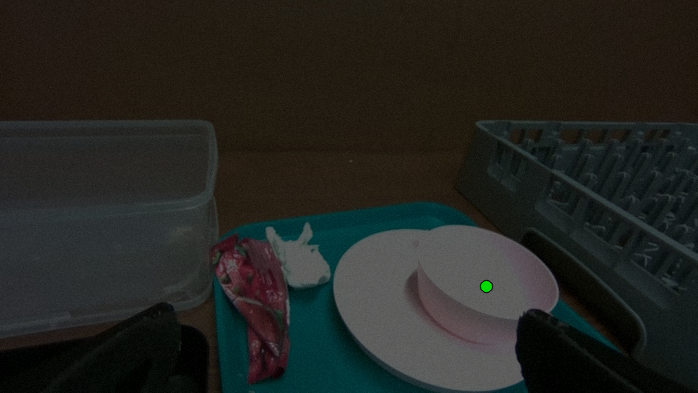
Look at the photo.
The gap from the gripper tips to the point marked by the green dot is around 11.9 inches.
